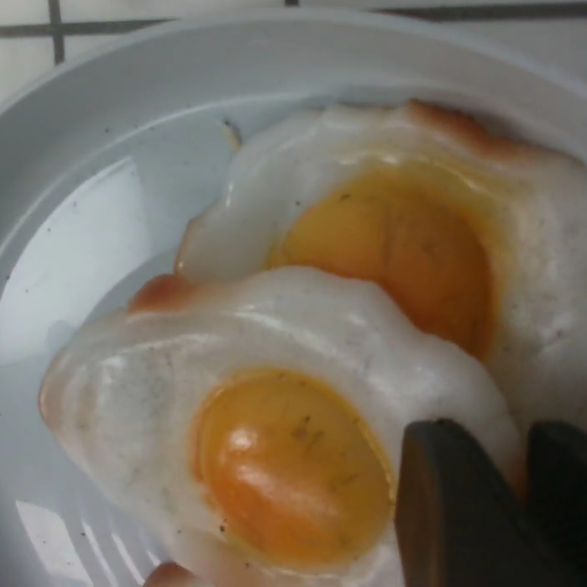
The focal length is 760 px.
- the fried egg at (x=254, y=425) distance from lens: 5.1 inches
